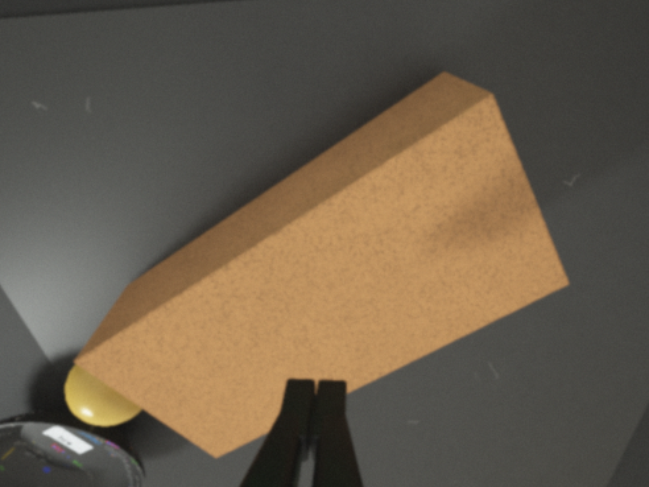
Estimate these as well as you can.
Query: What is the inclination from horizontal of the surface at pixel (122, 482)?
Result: 46°.
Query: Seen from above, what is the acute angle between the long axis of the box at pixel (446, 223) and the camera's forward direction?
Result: 57°.
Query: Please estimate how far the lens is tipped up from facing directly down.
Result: 28°.
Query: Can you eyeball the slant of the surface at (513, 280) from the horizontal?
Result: 0°.
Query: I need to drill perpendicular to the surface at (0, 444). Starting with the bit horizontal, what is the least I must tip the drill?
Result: 46°.
